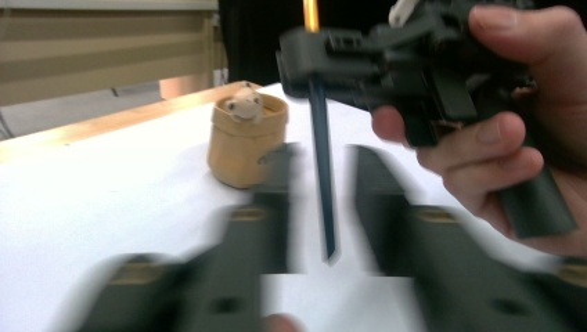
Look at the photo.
### Checking: how far is the tan pot at (242, 140) from my camera right now? Answer in millimeters. Number only.
280

### Set the gripper width for the small white figurine at (242, 105): how wide is it? Answer in millimeters. Number only.
33

